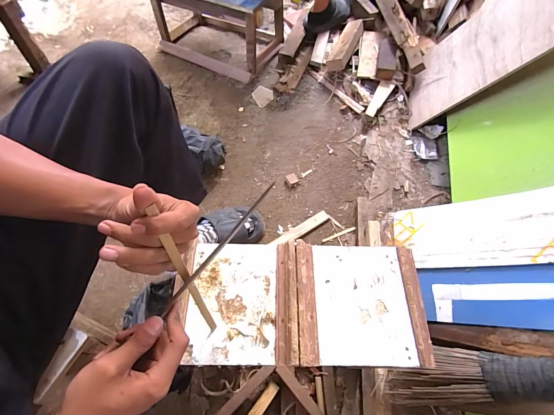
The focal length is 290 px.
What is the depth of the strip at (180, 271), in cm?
34.2
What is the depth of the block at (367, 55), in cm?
119.0
